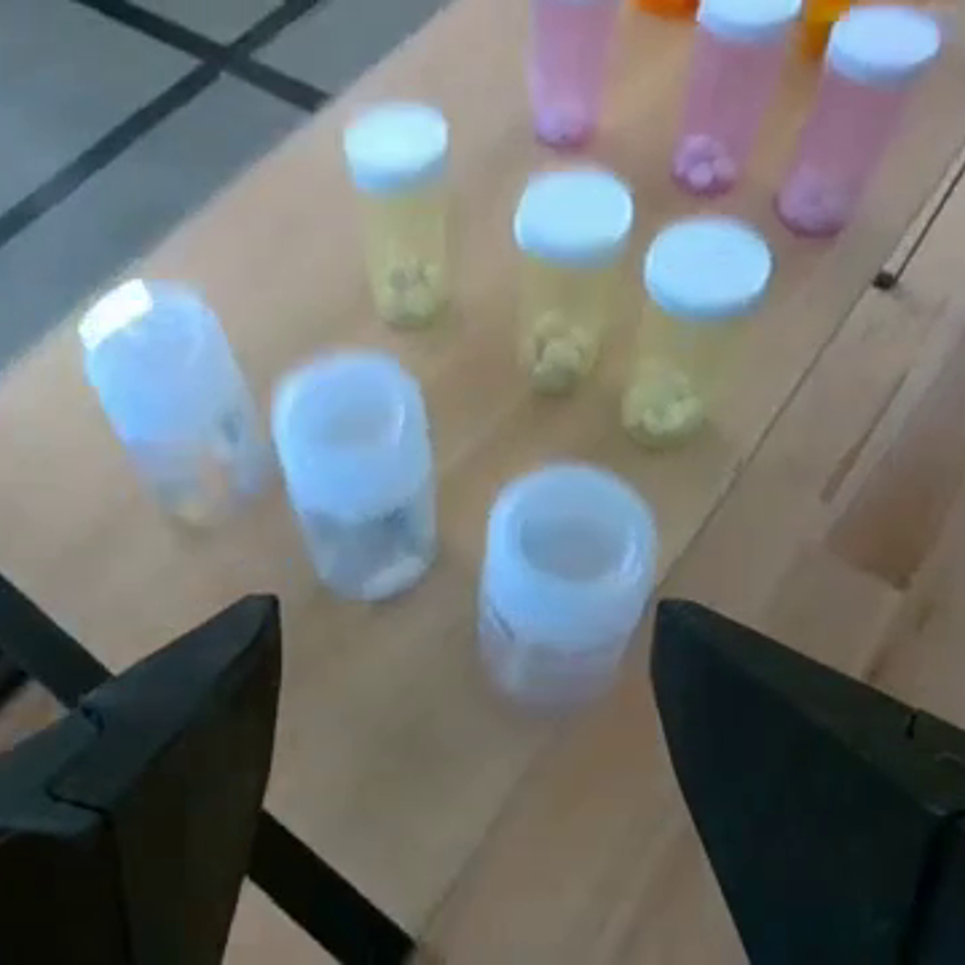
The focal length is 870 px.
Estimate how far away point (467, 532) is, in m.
0.232
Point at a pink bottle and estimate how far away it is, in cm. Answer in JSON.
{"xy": [885, 41], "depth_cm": 23.5}
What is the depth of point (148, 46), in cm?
195.0
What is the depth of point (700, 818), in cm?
9.3
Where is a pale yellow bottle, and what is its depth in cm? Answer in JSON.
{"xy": [706, 264], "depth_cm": 19.5}
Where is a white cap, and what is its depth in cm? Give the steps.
Location: (574, 205)
Endpoints: (516, 217), (631, 217)
Size in the image = 631 - 516 = 115 px
Physical size: about 2.7 cm
Depth = focal length * physical size / size in the image = 870 * 2.7 / 115 = 20.4 cm
